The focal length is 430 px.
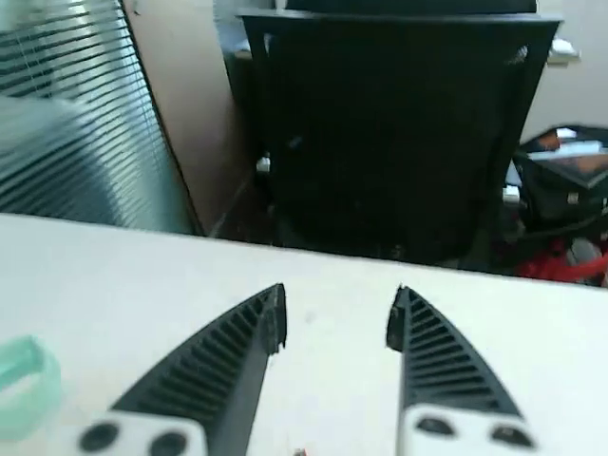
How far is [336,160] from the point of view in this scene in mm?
752

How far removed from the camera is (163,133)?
1005 millimetres

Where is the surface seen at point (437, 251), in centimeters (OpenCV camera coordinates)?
(23.4, 4.4, 81.3)

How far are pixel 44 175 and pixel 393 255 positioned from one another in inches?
27.09

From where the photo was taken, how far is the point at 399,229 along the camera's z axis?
31.41 inches

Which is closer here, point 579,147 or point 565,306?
point 565,306

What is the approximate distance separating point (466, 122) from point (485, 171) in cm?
10.0

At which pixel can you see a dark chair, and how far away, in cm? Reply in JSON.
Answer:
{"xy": [399, 124], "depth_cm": 68.5}

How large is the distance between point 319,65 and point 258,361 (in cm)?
60.7

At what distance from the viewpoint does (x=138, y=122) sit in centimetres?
103.9

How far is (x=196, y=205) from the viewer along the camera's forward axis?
113.2 cm

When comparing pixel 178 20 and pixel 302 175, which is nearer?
pixel 302 175

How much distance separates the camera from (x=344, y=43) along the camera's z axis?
619mm

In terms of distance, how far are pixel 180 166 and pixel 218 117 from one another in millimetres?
260

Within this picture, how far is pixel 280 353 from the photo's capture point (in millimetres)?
398

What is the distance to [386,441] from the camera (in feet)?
1.087

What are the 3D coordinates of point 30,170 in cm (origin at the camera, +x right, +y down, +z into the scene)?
(-52.3, -10.7, 79.3)

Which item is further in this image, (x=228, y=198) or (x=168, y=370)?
(x=228, y=198)
